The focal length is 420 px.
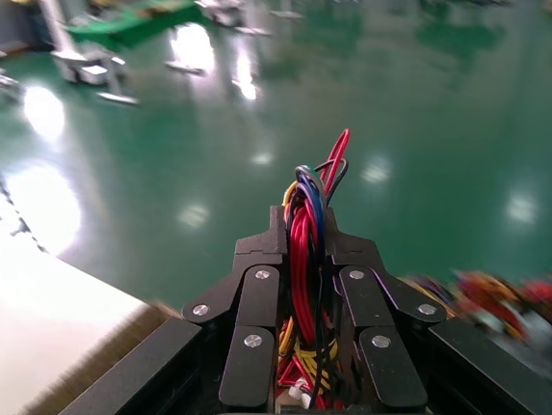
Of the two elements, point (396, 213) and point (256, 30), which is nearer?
point (396, 213)

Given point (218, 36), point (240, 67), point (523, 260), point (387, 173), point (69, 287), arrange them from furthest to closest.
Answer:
1. point (218, 36)
2. point (240, 67)
3. point (387, 173)
4. point (523, 260)
5. point (69, 287)

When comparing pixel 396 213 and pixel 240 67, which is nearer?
pixel 396 213

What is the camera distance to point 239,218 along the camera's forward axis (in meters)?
2.319

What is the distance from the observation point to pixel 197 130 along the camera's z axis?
10.638 feet

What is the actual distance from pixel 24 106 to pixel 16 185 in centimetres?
156.7

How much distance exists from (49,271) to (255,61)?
3.747 metres

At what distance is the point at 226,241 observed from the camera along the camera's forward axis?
86.05 inches

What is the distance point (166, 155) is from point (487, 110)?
235.3 centimetres

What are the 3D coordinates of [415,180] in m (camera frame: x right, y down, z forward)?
(0.805, -0.153, 2.429)

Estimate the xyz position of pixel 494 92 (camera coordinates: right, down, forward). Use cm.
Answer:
(172.2, -90.7, 331.3)

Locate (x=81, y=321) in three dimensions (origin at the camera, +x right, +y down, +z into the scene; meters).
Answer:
(-0.461, 0.271, 0.984)

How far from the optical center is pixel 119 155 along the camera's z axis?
3078 millimetres

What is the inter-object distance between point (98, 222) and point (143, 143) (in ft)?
3.025

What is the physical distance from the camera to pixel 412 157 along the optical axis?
8.602 ft

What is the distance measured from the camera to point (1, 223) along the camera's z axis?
183.3 cm

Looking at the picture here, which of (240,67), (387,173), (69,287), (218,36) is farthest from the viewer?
(218,36)

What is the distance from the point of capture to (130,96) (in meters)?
3.994

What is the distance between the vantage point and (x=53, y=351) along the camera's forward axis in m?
0.923

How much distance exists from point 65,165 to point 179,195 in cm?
108.5

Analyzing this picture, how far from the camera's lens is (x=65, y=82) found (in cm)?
453.1

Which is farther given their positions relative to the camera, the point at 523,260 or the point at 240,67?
the point at 240,67

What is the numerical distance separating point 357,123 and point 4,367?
267.5cm
